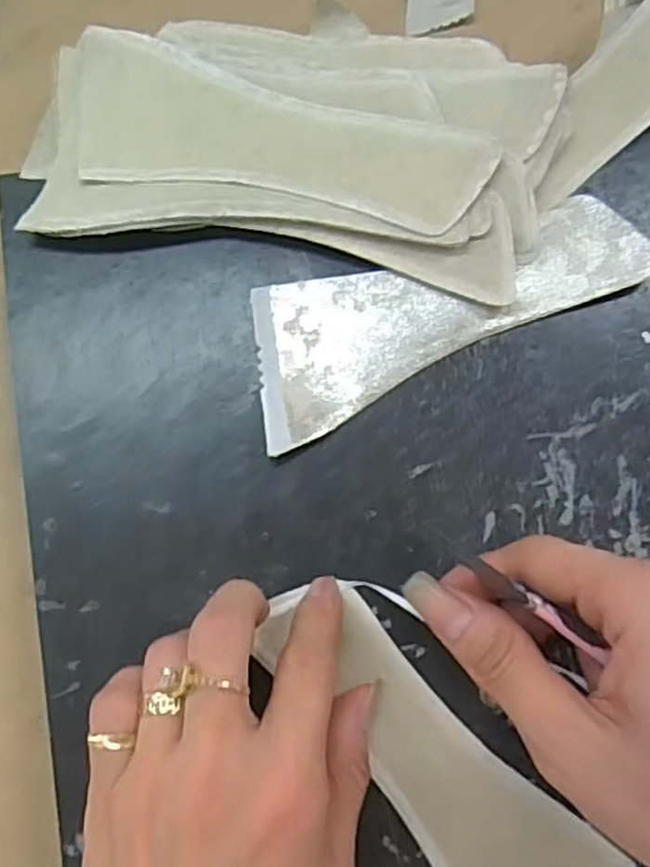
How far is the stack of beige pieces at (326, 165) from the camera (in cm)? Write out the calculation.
Edge pixels: (51, 102), (539, 182)
Actual size ≈ 18.5 cm
Apparent size = √((539 − 51)² + (182 − 102)²) = 495 px
Focal length ≈ 720 px
Distance from the camera = focal length × actual size ÷ apparent size = 720 × 18.5 ÷ 495 = 26.9 cm
